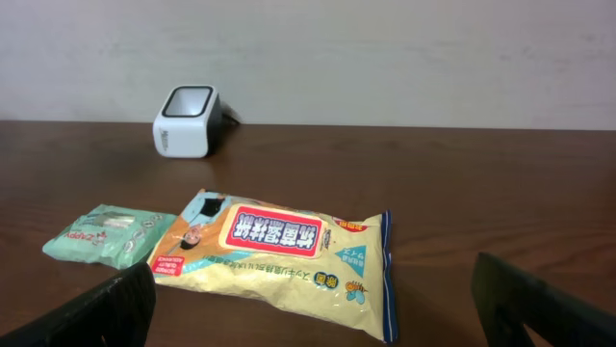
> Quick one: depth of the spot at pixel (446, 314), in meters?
0.257
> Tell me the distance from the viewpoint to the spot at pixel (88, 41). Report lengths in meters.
0.558
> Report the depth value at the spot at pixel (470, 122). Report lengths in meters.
0.570
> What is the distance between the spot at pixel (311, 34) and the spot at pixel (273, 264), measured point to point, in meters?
0.404
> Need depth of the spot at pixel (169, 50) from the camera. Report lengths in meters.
0.552
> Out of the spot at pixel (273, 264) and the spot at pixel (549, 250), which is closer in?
spot at pixel (273, 264)
